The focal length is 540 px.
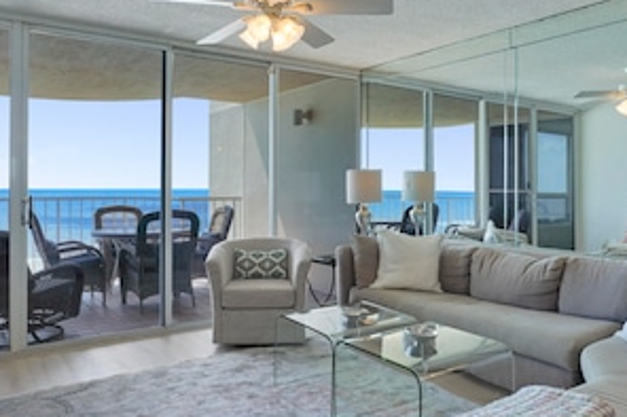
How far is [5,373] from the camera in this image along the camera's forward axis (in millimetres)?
3530

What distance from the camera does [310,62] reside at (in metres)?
5.30

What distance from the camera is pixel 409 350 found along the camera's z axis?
271 cm

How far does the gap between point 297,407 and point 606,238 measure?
8.08 ft

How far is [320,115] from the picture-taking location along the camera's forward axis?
226 inches

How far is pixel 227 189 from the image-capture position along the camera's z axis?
17.1ft

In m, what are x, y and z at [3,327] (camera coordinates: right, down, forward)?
(-2.24, 0.85, 3.98)

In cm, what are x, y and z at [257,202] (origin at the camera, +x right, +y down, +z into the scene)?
(-56, -8, 541)

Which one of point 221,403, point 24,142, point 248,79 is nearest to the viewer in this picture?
point 221,403

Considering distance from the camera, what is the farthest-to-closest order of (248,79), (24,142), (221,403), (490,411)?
(248,79)
(24,142)
(221,403)
(490,411)

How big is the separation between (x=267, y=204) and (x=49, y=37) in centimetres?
238

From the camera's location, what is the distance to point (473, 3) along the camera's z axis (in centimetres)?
360

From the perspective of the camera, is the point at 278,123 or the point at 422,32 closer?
the point at 422,32

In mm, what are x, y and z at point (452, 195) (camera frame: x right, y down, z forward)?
(1337, -134, 5179)

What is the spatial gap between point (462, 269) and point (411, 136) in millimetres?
2008

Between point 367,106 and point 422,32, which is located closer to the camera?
point 422,32

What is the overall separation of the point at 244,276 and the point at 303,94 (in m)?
2.24

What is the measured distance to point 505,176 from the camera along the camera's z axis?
4.68m

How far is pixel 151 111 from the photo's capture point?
4466 mm

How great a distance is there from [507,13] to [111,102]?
10.3ft

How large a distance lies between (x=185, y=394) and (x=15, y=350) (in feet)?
5.26

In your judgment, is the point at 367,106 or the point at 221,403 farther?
the point at 367,106

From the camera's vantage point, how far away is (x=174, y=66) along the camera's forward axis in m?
4.58
